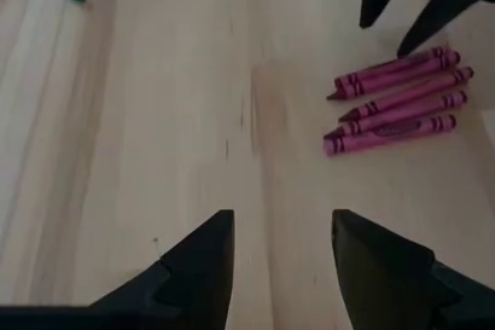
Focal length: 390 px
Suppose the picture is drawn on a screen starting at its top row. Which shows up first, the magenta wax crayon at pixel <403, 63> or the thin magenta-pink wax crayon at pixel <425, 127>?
The magenta wax crayon
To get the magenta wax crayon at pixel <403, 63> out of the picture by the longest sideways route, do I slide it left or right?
Left
